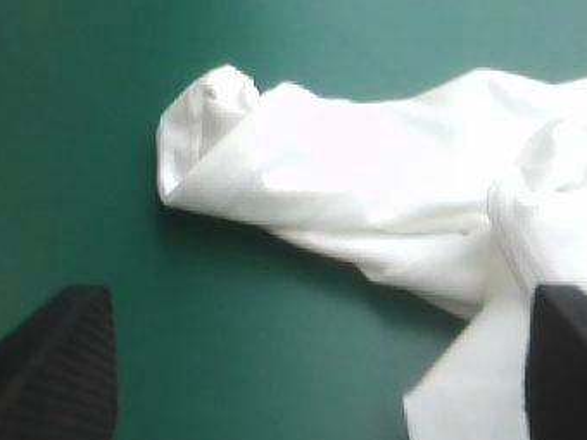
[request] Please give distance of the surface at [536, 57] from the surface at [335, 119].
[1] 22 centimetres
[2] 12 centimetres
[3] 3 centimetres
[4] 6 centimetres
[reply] [2]
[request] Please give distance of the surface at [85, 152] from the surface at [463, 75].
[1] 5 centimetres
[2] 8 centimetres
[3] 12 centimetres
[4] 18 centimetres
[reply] [4]
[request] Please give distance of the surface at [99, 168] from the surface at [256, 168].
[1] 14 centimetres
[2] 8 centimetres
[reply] [2]
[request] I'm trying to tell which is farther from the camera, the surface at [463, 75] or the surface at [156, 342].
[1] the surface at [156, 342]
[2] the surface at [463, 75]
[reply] [2]
